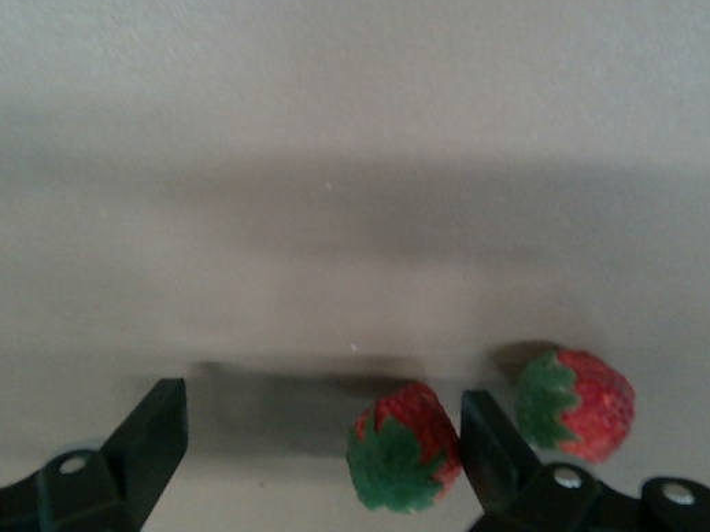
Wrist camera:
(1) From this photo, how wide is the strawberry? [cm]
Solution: 3.1 cm
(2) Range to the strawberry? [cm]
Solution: 14.0 cm
